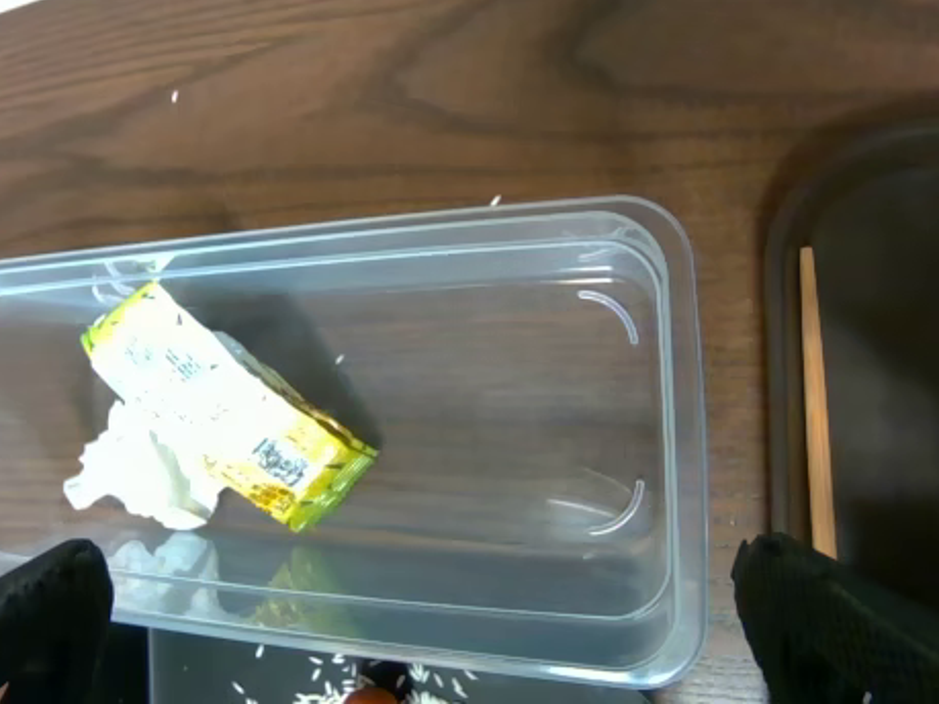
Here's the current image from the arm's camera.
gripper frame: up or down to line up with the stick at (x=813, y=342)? Down.
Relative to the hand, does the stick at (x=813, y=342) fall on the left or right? right
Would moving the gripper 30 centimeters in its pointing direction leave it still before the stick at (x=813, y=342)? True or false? False.
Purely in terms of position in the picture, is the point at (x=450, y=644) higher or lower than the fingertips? Lower.
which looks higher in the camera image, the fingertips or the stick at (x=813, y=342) The stick at (x=813, y=342).
